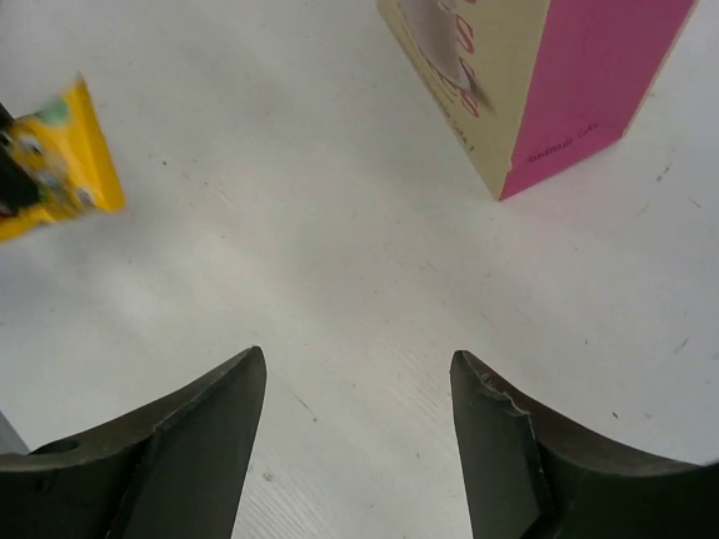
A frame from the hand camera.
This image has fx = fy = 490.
**Question:** How much further along its pointing direction must the tool tip go to reach the level of the yellow pack near <56, 143>, in inches? Use a full sentence.
**Answer:** Projected onto the approach axis, the distance from the fingertips to the yellow pack near <56, 143> comes to 5.0 inches.

**Question:** My fingers vs the yellow pack near <56, 143>: how far apart, left to right, in inches? Use a full sentence.
**Answer:** The left-right offset of the yellow pack near <56, 143> with respect to the end effector is 5.9 inches to the left.

